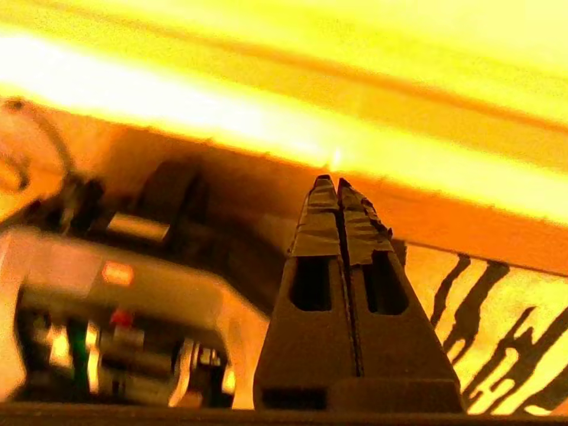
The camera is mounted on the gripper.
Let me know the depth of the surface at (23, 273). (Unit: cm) 44 cm
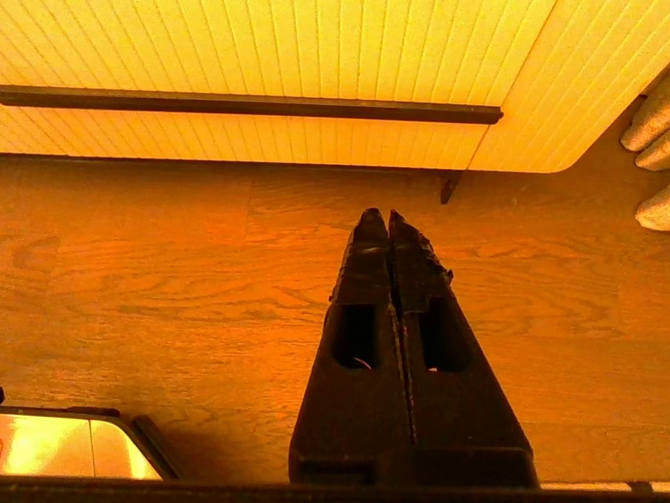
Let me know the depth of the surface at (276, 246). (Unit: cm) 74 cm
